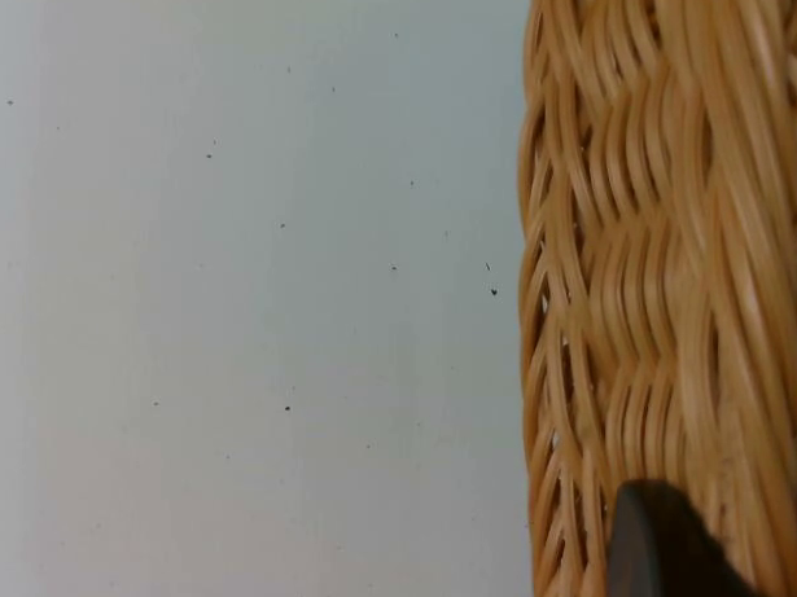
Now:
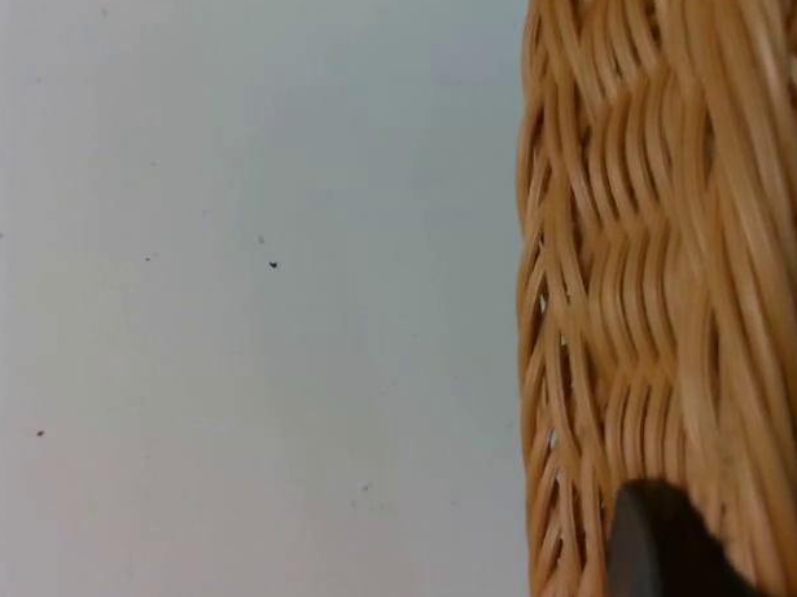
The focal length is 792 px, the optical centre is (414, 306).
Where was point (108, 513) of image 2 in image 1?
[340, 485]
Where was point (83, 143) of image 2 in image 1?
[359, 148]
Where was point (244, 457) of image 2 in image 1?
[450, 459]
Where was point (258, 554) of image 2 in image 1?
[451, 549]
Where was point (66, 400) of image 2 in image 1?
[320, 378]
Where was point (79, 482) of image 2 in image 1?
[322, 453]
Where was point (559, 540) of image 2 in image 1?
moved
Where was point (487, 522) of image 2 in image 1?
hidden
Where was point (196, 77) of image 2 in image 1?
[455, 102]
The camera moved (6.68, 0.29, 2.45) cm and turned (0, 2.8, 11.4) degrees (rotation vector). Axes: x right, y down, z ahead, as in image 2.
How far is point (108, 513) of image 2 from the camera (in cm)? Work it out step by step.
In image 1: (340, 485)
Lens distortion: small
Without the rotation = (340, 485) rotated by (0, -2.8, -11.4) degrees = (338, 501)
Disparity in x = 338 − 108 = 230 px
Pixels from centre = 338 − 414 = -76 px
Depth = (focal length × move right − pixels from centre × move ahead) ÷ disparity = (792 × 6.68 − (-76) × 2.45) ÷ 230 = (5290.56 − (-186.2)) ÷ 230 = 5476.76 ÷ 230 = 23.8 cm
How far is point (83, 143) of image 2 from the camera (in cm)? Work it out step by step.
In image 1: (359, 148)
Lens distortion: small
Without the rotation = (359, 148) rotated by (0, -2.8, -11.4) degrees = (290, 165)
Disparity in x = 290 − 83 = 207 px
Pixels from centre = 290 − 414 = -124 px
Depth = (focal length × move right − pixels from centre × move ahead) ÷ disparity = (792 × 6.68 − (-124) × 2.45) ÷ 207 = (5290.56 − (-303.8)) ÷ 207 = 5594.36 ÷ 207 = 27.0 cm
